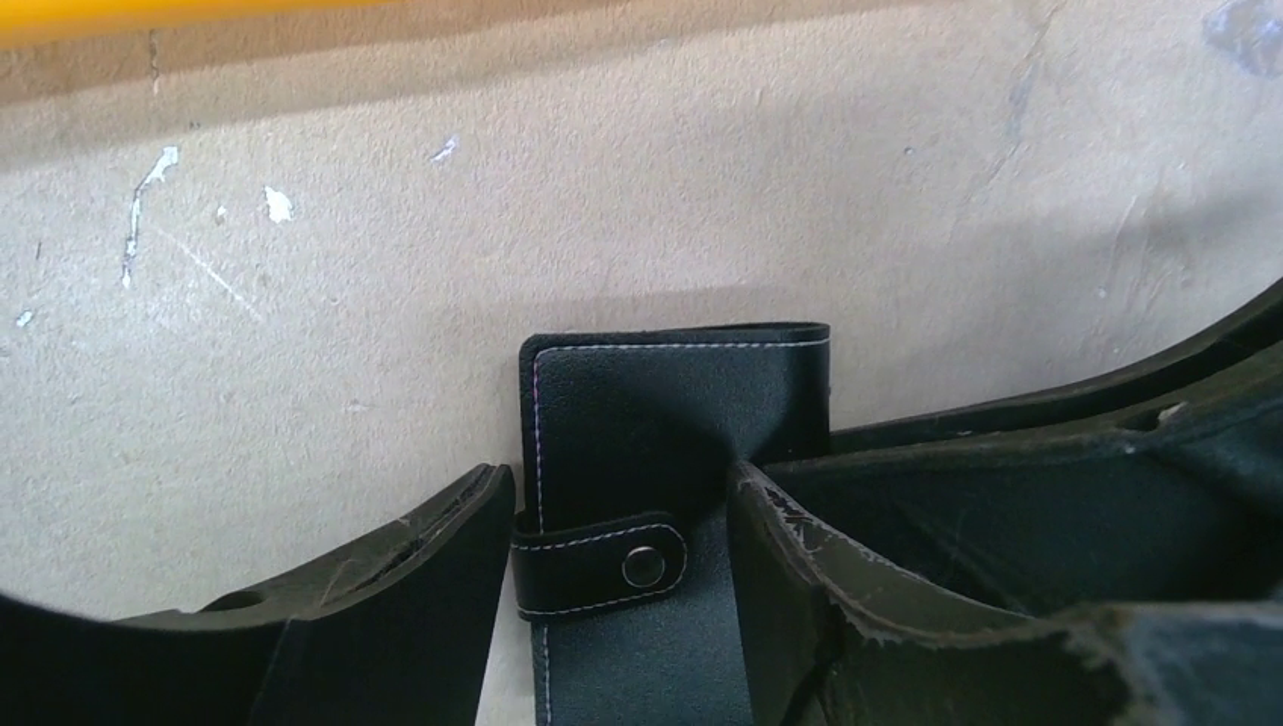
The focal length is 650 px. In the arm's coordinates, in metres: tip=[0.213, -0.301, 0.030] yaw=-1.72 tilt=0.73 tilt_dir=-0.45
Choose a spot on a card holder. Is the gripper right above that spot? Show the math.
Card holder: at (667, 410)
Spot straight below the gripper: (617, 479)
Error right in the picture ≈ 0.011 m
Error up in the picture ≈ 0.017 m
Picture right, in the arm's axes = (cos(yaw), sin(yaw)) = (cos(-1.72), sin(-1.72)) = (-0.149, -0.989)
Picture up, in the arm's axes = (-sin(yaw), cos(yaw)) = (0.989, -0.149)
Move = error right · picture right + error up · picture up = 0.011 · (-0.149, -0.989) + 0.017 · (0.989, -0.149) = (0.015, -0.013) m
Goal = tip + move = (0.213, -0.301) + (0.015, -0.013) = (0.228, -0.314) m
Distance to move = √(0.015² + (-0.013)²) = 0.01985 m
Lined up (within 0.02 m)? 0.01985 < 0.02, so yes
